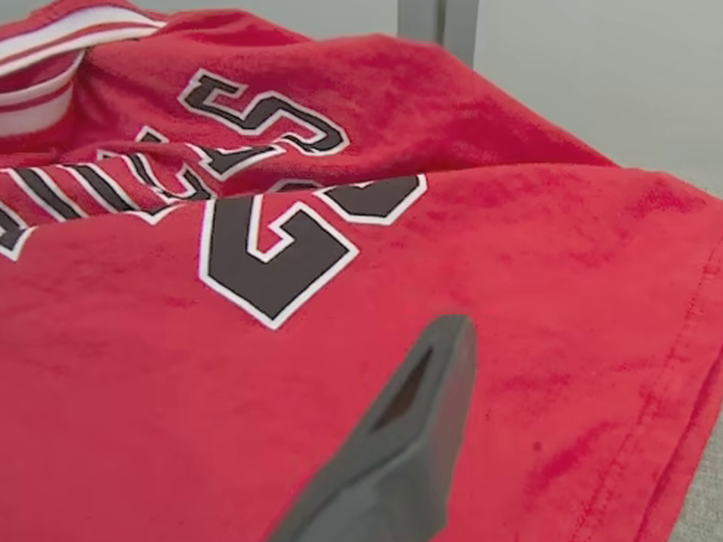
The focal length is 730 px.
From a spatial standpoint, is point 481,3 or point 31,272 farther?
point 481,3

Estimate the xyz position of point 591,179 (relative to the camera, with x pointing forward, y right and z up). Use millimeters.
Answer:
(315, 101, 42)

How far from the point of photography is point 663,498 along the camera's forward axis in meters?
0.207

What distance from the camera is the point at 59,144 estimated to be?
353 millimetres

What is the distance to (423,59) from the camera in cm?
30.7

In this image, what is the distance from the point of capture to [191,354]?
0.253 metres

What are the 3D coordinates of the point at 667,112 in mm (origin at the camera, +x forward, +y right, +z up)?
(675, 298, 161)

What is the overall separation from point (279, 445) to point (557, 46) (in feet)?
1.886

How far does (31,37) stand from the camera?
341 mm

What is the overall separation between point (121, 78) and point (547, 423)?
232 mm

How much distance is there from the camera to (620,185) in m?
0.317

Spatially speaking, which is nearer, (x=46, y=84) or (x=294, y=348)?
(x=294, y=348)

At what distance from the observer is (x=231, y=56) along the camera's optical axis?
1.055 ft

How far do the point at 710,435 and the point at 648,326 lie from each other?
0.049 meters

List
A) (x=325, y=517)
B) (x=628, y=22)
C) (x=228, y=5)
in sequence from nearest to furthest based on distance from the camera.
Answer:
1. (x=325, y=517)
2. (x=628, y=22)
3. (x=228, y=5)

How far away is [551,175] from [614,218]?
0.034 meters

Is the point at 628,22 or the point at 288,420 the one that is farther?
the point at 628,22

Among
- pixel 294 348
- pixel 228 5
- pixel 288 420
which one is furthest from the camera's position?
pixel 228 5

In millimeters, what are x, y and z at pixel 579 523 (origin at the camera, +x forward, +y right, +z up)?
(201, 61, -74)

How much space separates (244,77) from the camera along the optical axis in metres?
0.322

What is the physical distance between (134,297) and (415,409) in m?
0.194

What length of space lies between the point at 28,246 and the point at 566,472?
0.190 m

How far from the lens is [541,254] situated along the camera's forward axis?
0.291 metres
